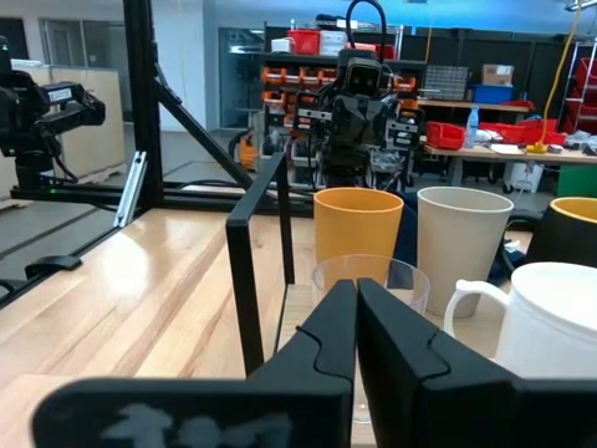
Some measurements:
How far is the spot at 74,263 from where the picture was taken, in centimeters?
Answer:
Roughly 53.4 cm from the viewpoint.
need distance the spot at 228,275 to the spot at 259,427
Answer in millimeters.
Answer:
Somewhere around 501 mm.
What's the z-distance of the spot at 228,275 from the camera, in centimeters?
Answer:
Roughly 52.6 cm from the viewpoint.
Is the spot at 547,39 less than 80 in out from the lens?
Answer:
No
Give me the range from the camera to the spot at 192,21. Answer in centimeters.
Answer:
Roughly 491.0 cm from the viewpoint.
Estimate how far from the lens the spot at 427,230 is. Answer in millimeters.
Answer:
Depth: 351 mm.
